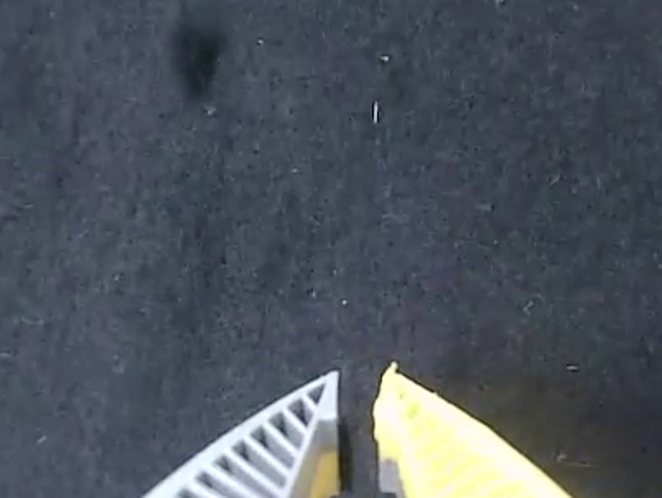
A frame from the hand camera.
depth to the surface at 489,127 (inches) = 6.4
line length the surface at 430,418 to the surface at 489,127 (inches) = 2.9
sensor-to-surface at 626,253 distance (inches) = 5.9
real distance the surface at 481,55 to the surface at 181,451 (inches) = 4.2
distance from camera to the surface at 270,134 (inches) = 6.8
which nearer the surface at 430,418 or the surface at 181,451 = surface at 430,418
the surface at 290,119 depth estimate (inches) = 6.8
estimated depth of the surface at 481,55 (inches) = 6.6
